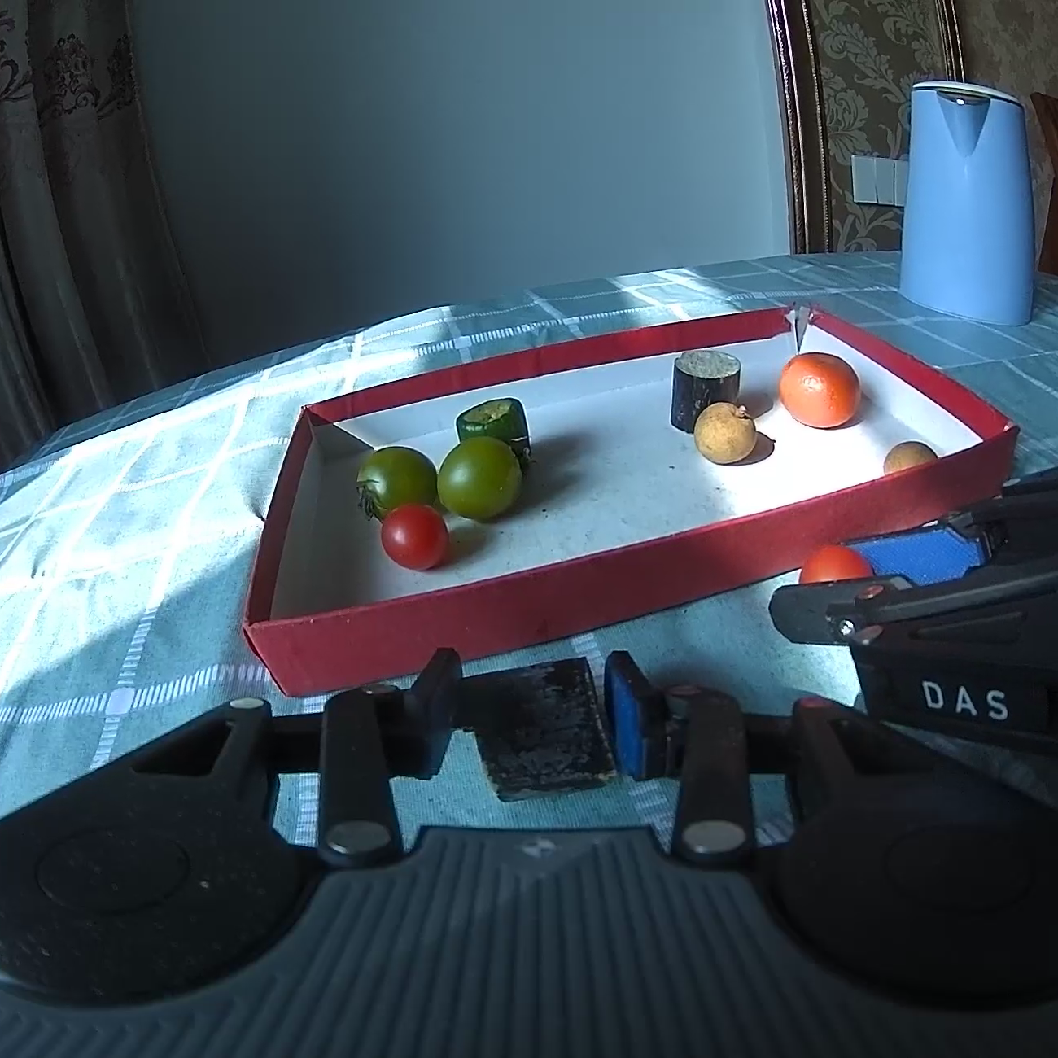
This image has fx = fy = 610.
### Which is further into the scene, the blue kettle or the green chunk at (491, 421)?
the blue kettle

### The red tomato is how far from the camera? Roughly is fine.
approx. 9 inches

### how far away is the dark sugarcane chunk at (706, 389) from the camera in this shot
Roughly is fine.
approx. 11 inches

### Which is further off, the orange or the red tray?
the orange

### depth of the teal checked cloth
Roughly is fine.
approx. 10 inches

